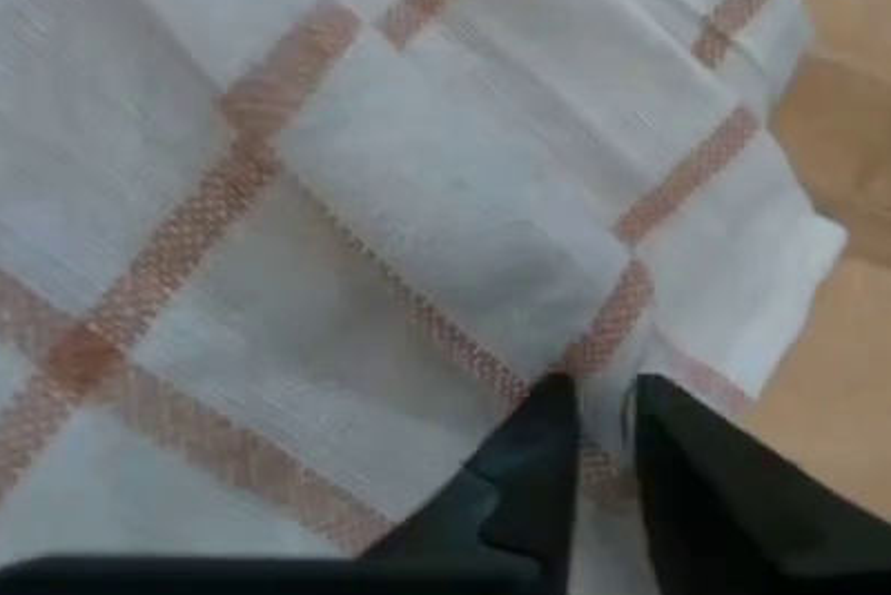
Prompt: please estimate depth for the white checked towel located at (x=312, y=159)
In cm, please.
Response: 12.5

Prompt: Which side of the fingers is the white checked towel located at (x=312, y=159) on, and how far over, in cm?
Response: left 5.1

Prompt: Is moving up or moving down in the wrist cam view what aims the gripper at the white checked towel located at (x=312, y=159)?
Response: up

